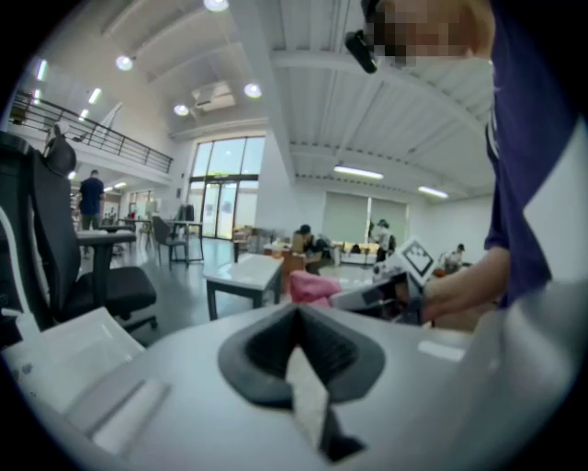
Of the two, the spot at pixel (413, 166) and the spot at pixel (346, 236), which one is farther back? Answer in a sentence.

I think the spot at pixel (346, 236).

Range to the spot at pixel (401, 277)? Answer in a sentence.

I'd estimate 0.6 feet.

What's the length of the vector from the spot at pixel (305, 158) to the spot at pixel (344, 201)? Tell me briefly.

About 7.0 feet apart.

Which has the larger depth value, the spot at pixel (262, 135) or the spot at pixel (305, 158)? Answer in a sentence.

It would be the spot at pixel (262, 135).

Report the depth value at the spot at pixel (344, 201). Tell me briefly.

Approximately 15.3 feet.

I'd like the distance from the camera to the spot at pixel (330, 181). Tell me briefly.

Approximately 14.8 feet.

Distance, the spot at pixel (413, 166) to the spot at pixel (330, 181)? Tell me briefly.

Looks like 8.5 feet.

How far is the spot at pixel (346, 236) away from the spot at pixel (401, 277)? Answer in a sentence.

The distance is about 15.9 feet.

